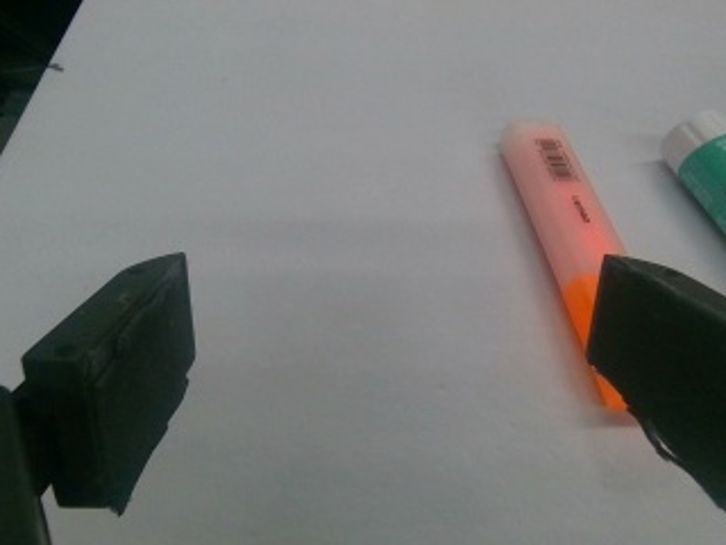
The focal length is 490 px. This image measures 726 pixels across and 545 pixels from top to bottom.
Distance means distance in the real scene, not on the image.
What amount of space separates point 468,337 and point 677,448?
0.260ft

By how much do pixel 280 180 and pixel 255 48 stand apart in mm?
94

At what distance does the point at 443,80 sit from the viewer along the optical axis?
23.9 cm

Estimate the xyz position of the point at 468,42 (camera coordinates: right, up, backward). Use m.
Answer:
(0.056, 0.122, -0.263)

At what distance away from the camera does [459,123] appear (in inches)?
8.69

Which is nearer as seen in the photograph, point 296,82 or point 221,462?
point 221,462

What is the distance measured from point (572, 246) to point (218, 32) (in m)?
0.200

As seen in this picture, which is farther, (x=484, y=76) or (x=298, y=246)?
(x=484, y=76)

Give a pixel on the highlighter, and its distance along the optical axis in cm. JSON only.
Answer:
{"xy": [570, 228], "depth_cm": 16.9}

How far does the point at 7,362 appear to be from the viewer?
0.449ft

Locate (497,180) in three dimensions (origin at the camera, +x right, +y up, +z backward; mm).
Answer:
(54, 37, -201)

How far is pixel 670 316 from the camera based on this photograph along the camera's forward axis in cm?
8.1

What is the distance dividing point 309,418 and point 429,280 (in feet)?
0.204

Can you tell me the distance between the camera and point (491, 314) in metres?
0.163

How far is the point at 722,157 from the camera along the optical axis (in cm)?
18.9

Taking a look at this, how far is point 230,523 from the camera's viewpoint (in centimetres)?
12.0

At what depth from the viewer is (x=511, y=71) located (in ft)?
0.821
